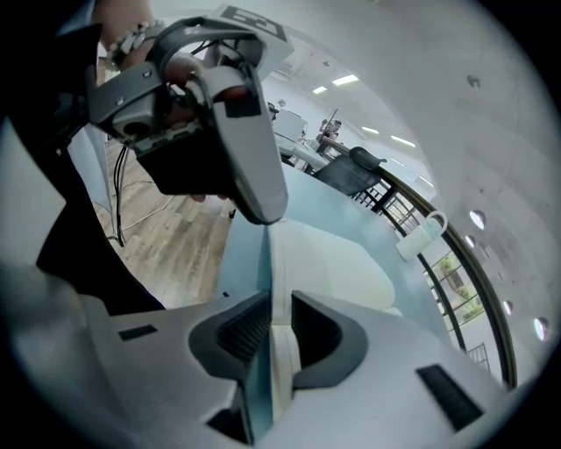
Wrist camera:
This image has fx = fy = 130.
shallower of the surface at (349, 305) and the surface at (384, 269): surface at (349, 305)
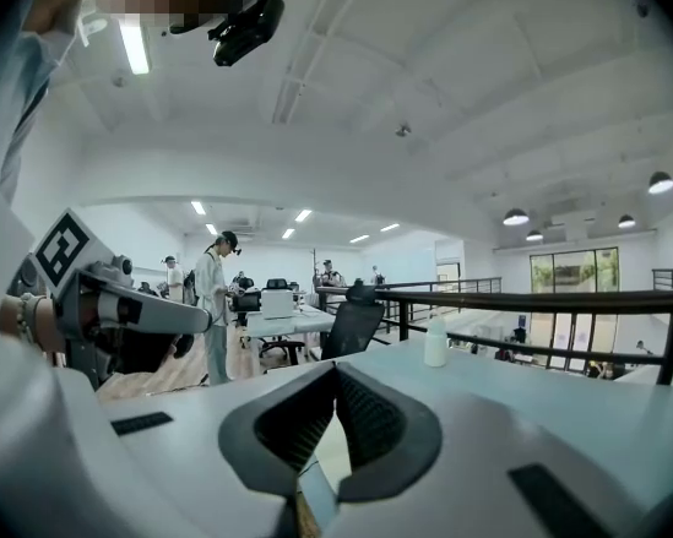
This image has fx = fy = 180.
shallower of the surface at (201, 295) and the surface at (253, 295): surface at (201, 295)
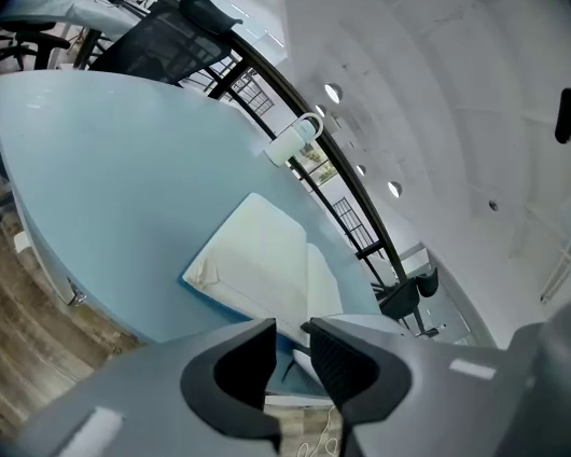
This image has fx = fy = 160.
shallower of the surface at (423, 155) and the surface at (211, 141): surface at (211, 141)
